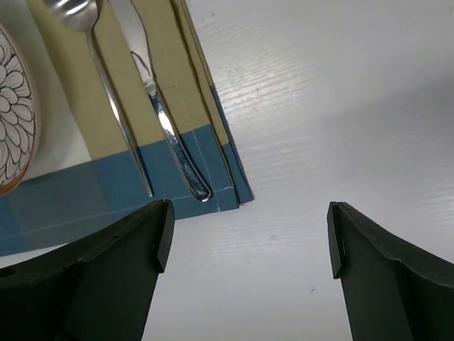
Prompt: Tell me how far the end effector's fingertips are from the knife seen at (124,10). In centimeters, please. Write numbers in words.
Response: Twenty-four centimetres

